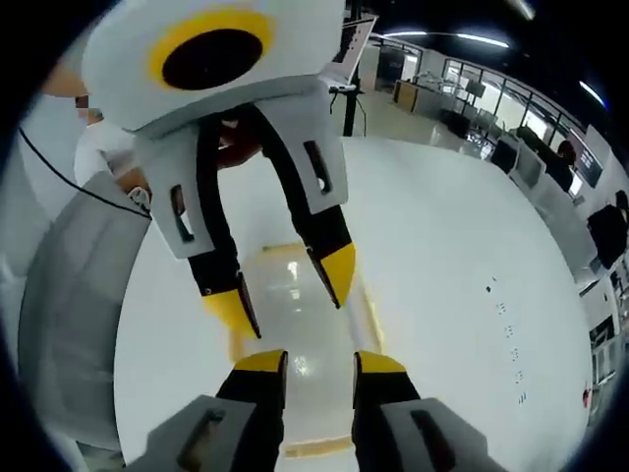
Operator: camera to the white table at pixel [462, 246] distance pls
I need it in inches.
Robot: Approximately 11.9 inches.
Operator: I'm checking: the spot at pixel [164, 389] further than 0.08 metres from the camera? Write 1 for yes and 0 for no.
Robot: 1
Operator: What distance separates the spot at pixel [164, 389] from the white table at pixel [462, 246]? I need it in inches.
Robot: Roughly 19.6 inches in a straight line.
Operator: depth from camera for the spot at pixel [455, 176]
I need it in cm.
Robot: It's 45.2 centimetres away.
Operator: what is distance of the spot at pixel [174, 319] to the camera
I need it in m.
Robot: 0.213 metres.
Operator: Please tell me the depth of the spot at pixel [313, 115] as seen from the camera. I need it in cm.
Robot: Looks like 7.8 centimetres.
